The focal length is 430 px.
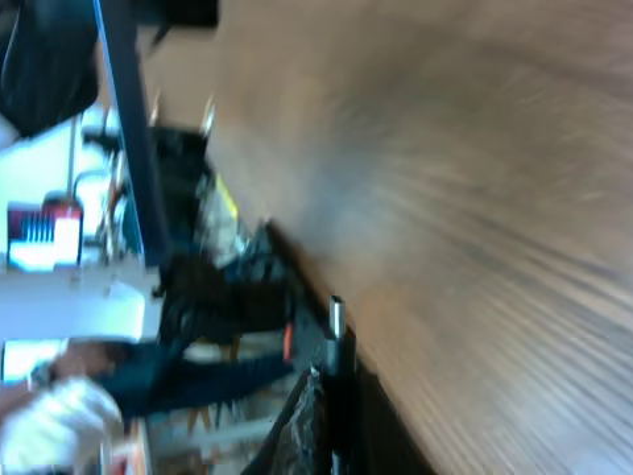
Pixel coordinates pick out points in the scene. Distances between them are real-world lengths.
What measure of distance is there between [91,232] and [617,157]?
8.759 ft

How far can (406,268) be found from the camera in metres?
0.361

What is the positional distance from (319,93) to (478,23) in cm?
23.5

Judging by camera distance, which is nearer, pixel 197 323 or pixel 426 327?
pixel 426 327

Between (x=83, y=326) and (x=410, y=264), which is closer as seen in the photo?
(x=410, y=264)

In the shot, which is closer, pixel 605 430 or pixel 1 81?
pixel 605 430

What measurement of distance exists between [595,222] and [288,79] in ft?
1.526

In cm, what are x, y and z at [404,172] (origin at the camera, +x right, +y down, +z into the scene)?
(7.7, -5.7, 37.0)

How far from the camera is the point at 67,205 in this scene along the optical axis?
2.454 metres

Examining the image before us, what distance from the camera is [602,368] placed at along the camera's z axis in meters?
0.219

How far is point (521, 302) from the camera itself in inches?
10.36

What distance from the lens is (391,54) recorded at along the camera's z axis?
39.7cm

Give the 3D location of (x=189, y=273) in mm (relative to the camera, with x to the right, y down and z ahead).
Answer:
(-121, 35, 423)

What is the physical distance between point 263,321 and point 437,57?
1.004 feet

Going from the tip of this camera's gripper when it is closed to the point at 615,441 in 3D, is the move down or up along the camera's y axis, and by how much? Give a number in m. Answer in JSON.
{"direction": "down", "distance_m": 0.073}

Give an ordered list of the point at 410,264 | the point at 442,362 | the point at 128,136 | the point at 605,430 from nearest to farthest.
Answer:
1. the point at 128,136
2. the point at 605,430
3. the point at 442,362
4. the point at 410,264

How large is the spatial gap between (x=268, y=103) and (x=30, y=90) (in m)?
0.418

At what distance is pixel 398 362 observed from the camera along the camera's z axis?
0.362 metres

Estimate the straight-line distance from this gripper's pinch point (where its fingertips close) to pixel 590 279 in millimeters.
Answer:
197

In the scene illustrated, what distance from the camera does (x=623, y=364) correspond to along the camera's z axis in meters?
0.210

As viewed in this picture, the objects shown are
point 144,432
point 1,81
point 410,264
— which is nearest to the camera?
point 1,81

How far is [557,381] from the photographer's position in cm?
24.1

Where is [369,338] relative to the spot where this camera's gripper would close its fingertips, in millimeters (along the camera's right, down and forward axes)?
(43, 60, 305)

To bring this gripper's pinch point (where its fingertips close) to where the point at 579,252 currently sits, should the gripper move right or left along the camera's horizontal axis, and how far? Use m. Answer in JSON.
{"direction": "right", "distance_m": 0.143}

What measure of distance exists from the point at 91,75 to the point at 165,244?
19.3 cm

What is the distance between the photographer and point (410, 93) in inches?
14.53

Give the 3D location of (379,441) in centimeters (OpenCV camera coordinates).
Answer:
(0.9, 3.0, 6.2)
